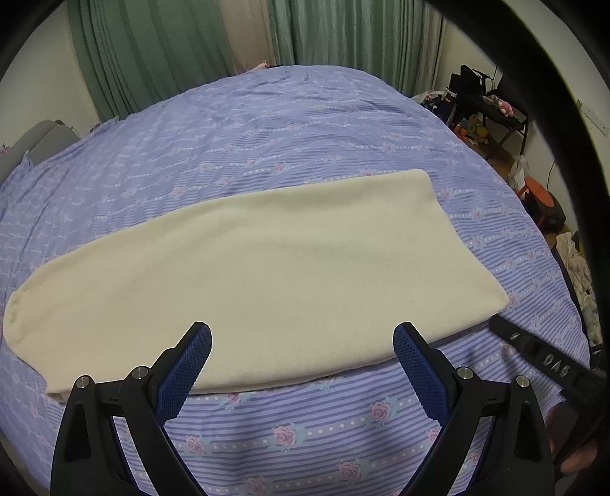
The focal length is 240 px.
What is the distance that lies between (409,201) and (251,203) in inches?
8.75

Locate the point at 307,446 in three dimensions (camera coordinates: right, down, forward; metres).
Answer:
(0.005, 0.162, 0.155)

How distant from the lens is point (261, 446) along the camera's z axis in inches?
6.12

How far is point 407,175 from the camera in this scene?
1.048 feet

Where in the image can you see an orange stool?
(541, 198)

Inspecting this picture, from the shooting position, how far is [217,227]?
0.29m

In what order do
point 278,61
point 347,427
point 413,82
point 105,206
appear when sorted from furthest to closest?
point 413,82 > point 278,61 > point 105,206 > point 347,427

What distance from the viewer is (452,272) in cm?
24.1

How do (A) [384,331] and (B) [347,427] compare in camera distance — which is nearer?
(B) [347,427]

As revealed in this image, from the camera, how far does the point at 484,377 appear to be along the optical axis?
0.558ft

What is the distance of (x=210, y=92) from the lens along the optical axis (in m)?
0.70

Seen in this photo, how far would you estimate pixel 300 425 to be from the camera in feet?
0.55

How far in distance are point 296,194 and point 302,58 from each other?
1853 millimetres

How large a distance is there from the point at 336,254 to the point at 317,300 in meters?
0.06

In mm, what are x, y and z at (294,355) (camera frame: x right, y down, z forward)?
(-7, 88, 202)

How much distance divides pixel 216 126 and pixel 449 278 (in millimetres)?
561

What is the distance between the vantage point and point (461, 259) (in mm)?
251

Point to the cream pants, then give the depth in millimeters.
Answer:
(248, 274), 252 millimeters
